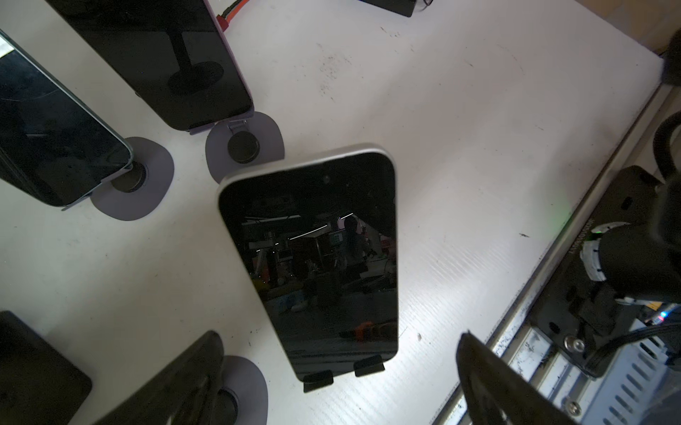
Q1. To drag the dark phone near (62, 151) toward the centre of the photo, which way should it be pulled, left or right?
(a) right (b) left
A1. a

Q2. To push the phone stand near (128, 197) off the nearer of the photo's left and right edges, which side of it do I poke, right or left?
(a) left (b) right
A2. b

